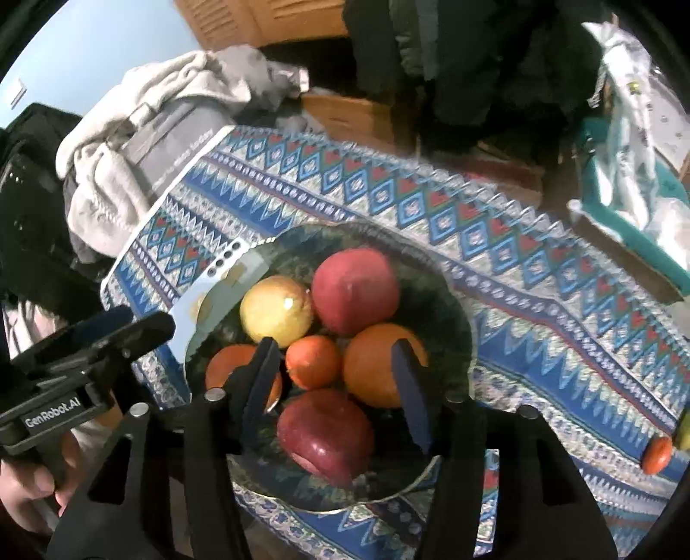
Operator: For my depth test, please say which of the bowl near <453, 310> and pixel <239, 433> is the farther object.
Robot: the bowl near <453, 310>
Operator: If you stretched a string from the mandarin near <314, 361> straight to the bowl near <453, 310>, how long would it be, in centimetres? Round it.
Robot: around 11 centimetres
Operator: Let me check the distance from pixel <262, 296> to pixel <356, 212>. Report lengths in centimetres. Round it.
Robot: around 14 centimetres
